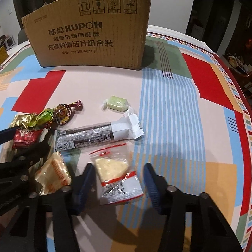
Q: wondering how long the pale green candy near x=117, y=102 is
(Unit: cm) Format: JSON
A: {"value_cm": 2.8}
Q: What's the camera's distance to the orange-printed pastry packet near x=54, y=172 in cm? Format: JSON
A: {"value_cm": 9.5}
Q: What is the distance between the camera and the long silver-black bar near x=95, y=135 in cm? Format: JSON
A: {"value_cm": 12.2}
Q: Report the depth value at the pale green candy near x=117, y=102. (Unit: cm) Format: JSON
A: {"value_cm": 14.9}
